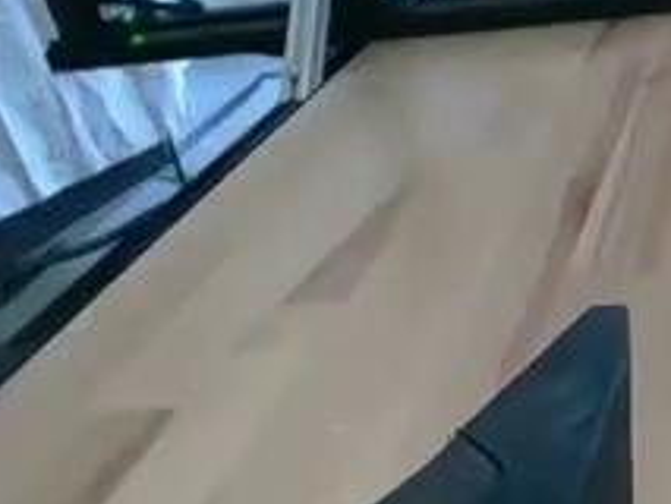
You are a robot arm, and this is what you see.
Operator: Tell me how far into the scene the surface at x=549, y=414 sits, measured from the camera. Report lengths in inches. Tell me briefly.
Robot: Its depth is about 3.1 in.
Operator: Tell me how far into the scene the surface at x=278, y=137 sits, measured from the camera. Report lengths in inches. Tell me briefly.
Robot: Its depth is about 26.1 in.
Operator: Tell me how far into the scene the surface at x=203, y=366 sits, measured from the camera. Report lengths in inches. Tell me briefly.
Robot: Its depth is about 17.6 in.
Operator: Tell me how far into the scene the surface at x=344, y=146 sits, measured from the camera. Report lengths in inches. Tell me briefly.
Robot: Its depth is about 24.3 in.
